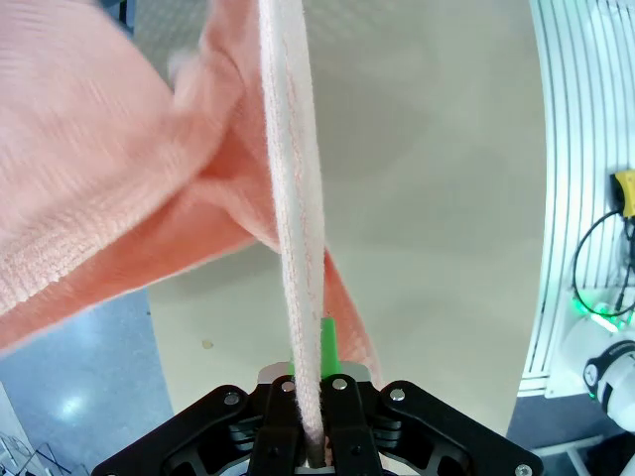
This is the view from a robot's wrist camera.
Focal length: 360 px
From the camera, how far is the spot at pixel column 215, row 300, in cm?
I'd estimate 52.3 cm.
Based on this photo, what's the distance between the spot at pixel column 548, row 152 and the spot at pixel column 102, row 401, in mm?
It's about 2447 mm.
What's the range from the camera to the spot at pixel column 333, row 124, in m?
Around 0.442 m.
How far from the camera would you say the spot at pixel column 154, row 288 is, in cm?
I'd estimate 54.1 cm.
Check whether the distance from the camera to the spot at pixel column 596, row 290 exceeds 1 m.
nope
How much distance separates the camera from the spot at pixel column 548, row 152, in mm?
Its depth is about 523 mm.
